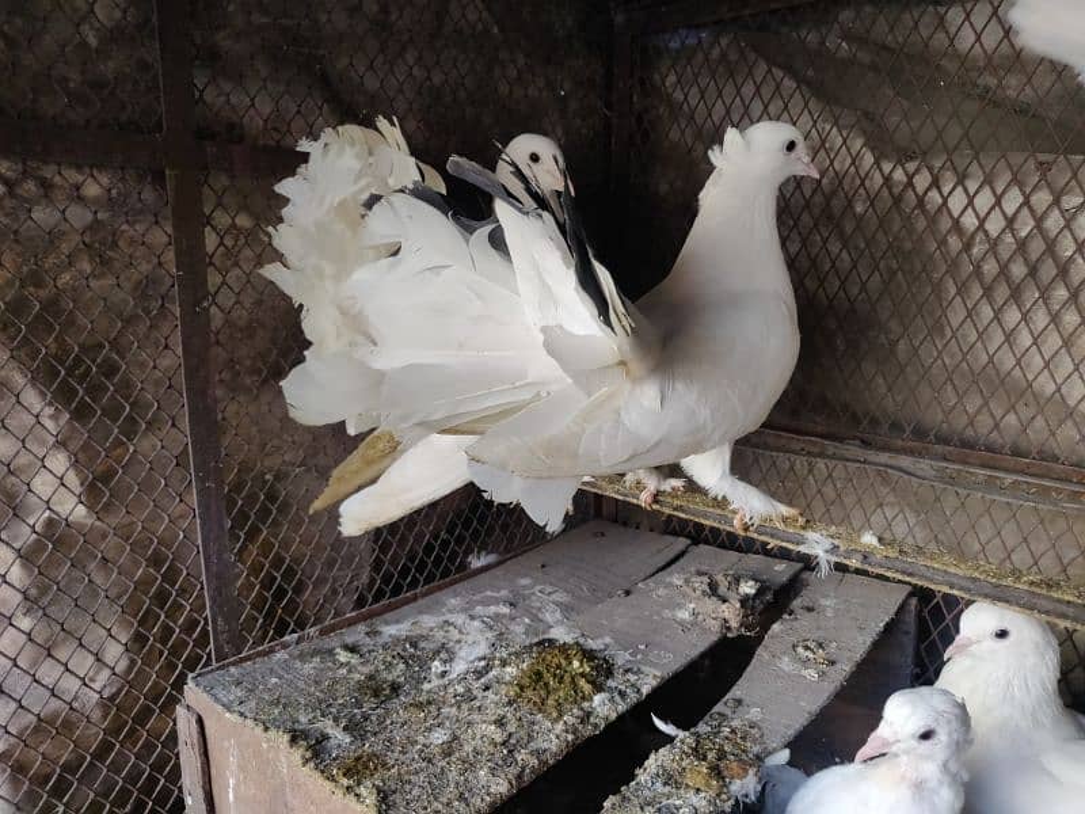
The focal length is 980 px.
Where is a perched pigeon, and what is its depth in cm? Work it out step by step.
Location: (541, 338)
Opposite edges: (293, 371), (794, 309)
Apparent span = √((794 - 293)² + (371 - 309)²) = 505 px
True span ≈ 24.8 cm
Distance from the camera = focal length × true span / apparent span = 980 × 24.8 / 505 = 48.1 cm
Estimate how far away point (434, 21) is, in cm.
68.9
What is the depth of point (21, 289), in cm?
55.1
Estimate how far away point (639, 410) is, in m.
0.483
